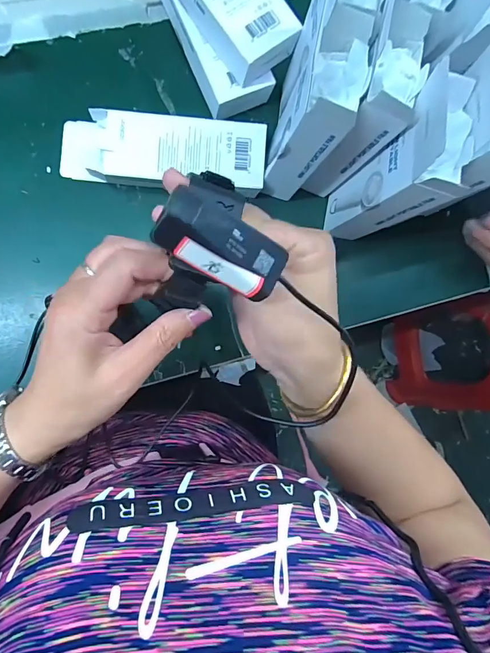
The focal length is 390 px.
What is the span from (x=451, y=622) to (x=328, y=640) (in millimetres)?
65

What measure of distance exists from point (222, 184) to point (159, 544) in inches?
7.83

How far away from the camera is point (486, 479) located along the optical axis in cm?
137.2

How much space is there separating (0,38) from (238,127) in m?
0.270

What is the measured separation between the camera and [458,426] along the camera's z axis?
1.330 m

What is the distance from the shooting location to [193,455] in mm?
364

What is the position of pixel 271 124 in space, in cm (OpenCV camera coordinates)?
(2.4, -20.6, 39.1)

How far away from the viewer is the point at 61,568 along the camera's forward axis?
0.181 metres

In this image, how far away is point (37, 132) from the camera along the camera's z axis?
38.0cm

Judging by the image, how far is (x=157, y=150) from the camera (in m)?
0.371

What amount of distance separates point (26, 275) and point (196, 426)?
0.779 feet

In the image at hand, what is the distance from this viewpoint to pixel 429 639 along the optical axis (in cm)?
19.0

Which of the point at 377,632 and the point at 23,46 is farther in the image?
the point at 23,46

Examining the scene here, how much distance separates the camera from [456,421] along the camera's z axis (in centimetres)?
132.8

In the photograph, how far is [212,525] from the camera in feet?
0.691

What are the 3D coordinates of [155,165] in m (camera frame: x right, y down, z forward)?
(-0.091, -0.161, 0.372)

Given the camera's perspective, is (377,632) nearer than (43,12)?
Yes

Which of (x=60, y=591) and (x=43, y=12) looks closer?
(x=60, y=591)

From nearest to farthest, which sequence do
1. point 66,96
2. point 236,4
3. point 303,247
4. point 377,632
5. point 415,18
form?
point 377,632 → point 303,247 → point 415,18 → point 236,4 → point 66,96

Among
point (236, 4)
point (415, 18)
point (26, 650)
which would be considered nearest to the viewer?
point (26, 650)

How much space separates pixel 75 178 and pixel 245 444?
336 mm

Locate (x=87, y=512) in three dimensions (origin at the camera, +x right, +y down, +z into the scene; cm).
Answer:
(-8.7, 10.0, 20.7)

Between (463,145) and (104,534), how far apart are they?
342mm
